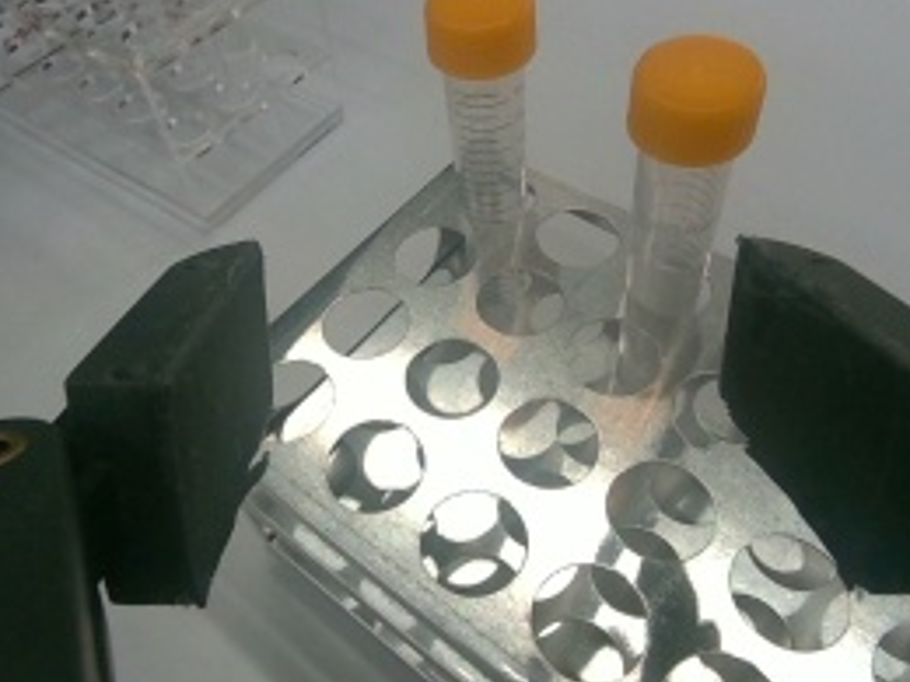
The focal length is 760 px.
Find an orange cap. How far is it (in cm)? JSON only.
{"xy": [698, 75], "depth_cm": 11.9}
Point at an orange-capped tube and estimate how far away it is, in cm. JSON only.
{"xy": [477, 5], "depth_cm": 13.9}
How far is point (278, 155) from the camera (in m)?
0.301
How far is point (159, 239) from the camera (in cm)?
28.4
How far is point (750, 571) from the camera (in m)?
0.125
